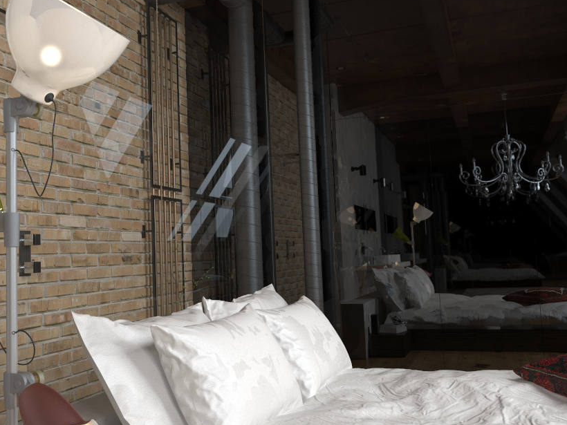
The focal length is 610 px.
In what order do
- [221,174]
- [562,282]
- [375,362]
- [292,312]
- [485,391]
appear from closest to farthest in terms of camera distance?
[485,391]
[292,312]
[221,174]
[562,282]
[375,362]

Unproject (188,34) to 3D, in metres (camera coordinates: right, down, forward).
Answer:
(-0.47, -0.88, 3.01)

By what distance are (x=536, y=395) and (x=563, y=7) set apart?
3.06 meters

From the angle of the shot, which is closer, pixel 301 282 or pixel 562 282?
pixel 562 282

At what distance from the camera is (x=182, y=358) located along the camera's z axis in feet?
5.72

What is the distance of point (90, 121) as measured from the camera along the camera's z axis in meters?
2.21

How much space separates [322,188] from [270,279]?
1.18 m

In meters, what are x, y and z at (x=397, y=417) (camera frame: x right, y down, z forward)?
(0.40, 0.72, 2.17)

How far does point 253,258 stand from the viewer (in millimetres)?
3649

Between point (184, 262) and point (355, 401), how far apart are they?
3.35 feet

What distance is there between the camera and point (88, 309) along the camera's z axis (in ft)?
7.00

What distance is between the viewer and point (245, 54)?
12.2ft

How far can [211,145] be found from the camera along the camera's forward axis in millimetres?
3191

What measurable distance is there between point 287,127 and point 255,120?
1139mm

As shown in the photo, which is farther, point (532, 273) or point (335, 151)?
point (335, 151)

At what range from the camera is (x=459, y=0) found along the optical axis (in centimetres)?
456

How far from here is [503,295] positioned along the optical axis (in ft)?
14.3

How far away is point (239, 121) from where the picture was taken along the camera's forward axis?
3576mm

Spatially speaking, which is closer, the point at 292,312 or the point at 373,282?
the point at 292,312

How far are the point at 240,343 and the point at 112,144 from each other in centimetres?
93

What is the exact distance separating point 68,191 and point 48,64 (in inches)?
35.2

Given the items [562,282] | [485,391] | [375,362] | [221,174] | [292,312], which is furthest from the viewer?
[375,362]

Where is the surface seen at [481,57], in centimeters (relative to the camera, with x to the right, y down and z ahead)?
(144, -113, 449)
